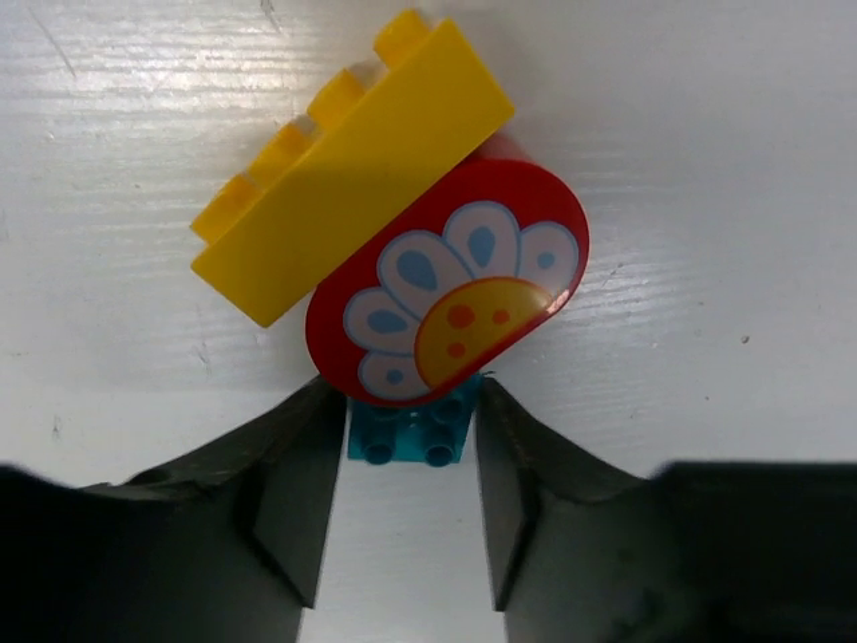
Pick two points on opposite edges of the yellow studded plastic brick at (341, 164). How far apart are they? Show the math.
Actual size ≈ 6.3 cm
Opposite edges: (207, 280), (472, 51)
Size in the image = √((472 - 207)² + (280 - 51)²) = 350 px
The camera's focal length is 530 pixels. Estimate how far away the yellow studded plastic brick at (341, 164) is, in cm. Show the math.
Distance = focal length × actual size / size in the image = 530 × 6.3 / 350 = 9.5 cm
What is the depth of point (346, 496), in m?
0.174
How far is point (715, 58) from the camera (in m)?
0.118
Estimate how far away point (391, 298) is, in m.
0.105
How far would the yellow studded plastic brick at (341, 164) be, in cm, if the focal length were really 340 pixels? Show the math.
Distance = focal length × actual size / size in the image = 340 × 6.3 / 350 = 6.1 cm
